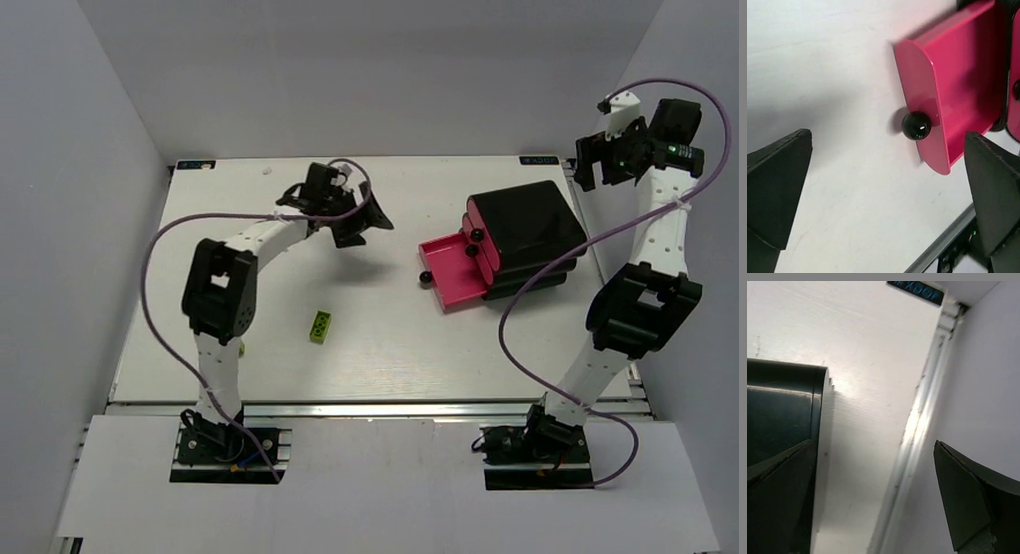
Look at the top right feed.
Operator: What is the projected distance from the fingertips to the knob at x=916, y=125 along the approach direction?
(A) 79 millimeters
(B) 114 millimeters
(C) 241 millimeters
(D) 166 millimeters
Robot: (A) 79 millimeters
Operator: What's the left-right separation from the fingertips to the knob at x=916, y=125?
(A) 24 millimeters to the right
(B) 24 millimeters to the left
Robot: (A) 24 millimeters to the right
